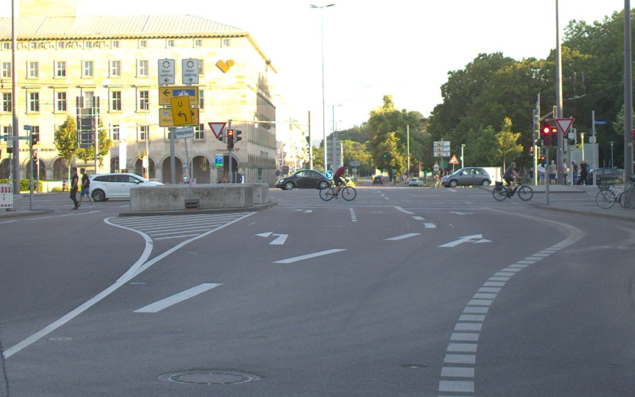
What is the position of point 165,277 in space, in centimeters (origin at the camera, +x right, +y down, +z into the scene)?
(-198, 103, 1829)

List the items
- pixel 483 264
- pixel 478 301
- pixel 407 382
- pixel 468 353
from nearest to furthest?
1. pixel 407 382
2. pixel 468 353
3. pixel 478 301
4. pixel 483 264

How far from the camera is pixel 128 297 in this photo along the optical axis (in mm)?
16222

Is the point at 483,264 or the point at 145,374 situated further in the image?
the point at 483,264

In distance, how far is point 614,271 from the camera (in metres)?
20.0

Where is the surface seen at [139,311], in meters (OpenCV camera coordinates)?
(-1.90, 1.20, 14.91)

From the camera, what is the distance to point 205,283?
17.7 m

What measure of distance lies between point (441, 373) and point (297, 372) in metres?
1.14

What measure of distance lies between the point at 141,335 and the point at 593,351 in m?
4.15

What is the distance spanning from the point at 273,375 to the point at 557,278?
860cm

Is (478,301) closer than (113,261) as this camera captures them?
Yes

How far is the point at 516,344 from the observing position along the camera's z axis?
12692 millimetres

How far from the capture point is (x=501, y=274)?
19254mm

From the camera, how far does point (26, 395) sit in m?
9.70

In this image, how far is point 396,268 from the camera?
20.1m

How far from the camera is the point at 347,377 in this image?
10.7 meters

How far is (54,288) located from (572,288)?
6463mm

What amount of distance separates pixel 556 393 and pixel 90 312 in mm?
6234

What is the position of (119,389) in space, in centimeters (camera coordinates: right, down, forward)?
(-142, 136, 1005)

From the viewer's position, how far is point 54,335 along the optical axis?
13.0m

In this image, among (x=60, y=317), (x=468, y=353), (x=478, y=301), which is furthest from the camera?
(x=478, y=301)

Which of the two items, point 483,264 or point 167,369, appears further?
point 483,264

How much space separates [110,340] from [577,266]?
9.93 m
